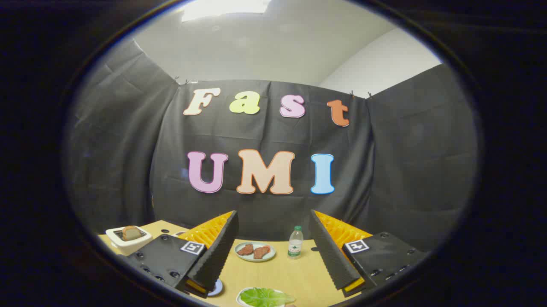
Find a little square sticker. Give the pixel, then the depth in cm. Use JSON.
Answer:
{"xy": [192, 247], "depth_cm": 5.8}

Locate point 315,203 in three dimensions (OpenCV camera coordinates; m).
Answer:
(0.257, 0.338, 0.865)

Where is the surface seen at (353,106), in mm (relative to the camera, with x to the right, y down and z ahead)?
(691, -543, 1054)

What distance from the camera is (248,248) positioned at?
57.9 cm

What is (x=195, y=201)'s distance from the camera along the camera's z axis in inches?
32.86

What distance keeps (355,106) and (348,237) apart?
1.325 metres

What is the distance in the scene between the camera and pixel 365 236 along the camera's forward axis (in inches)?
3.03

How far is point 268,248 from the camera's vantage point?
1.952ft

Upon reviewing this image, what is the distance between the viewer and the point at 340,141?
0.969 meters

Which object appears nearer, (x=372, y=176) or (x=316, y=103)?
(x=372, y=176)

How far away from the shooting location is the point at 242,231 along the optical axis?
2.665ft

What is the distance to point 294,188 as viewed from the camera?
0.889 meters

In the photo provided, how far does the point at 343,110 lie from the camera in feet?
3.439

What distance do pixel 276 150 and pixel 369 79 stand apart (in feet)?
4.781

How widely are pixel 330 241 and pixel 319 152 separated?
91.5cm

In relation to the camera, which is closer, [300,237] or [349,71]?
[300,237]

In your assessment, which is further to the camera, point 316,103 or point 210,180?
point 316,103

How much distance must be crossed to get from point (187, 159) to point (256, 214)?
0.685 meters
